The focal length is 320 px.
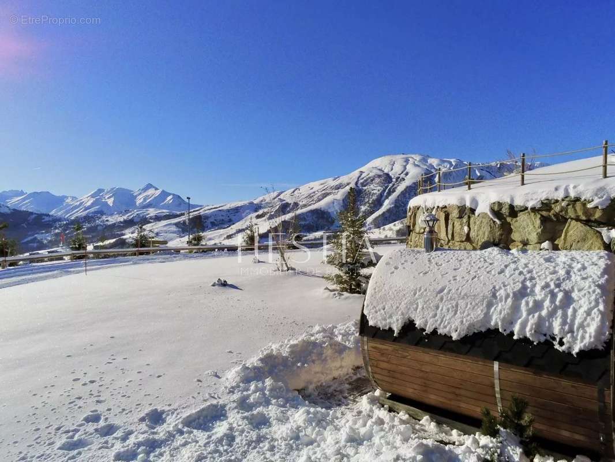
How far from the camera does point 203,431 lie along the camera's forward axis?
299 centimetres

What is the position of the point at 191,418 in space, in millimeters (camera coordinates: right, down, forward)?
(-1138, 1838, 3121)

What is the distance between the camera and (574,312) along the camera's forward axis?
2.48m

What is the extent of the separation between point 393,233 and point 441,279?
24.2m

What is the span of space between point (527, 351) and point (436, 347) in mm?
718

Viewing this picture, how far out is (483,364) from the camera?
2.78 metres

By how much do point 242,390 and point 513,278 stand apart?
3066 mm

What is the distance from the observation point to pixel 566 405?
8.04 ft

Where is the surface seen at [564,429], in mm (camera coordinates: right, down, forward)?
(2026, 1567, 2514)

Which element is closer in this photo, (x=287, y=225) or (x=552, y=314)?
(x=552, y=314)

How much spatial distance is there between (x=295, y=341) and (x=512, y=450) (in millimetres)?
3117

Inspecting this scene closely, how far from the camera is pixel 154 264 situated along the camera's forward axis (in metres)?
13.6

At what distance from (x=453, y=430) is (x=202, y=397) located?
2636 millimetres

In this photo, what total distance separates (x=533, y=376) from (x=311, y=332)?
332 centimetres

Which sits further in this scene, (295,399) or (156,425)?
(295,399)

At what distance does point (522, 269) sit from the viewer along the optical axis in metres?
2.96

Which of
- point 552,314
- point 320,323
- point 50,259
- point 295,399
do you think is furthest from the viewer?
point 50,259

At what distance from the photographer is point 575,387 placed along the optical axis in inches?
94.2

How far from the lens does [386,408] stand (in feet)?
11.7

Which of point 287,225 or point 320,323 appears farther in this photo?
point 287,225

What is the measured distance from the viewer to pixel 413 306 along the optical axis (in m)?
3.22

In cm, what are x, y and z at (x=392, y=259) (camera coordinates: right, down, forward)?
(101, 34, 379)

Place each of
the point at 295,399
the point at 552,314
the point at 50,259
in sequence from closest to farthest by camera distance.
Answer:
the point at 552,314
the point at 295,399
the point at 50,259
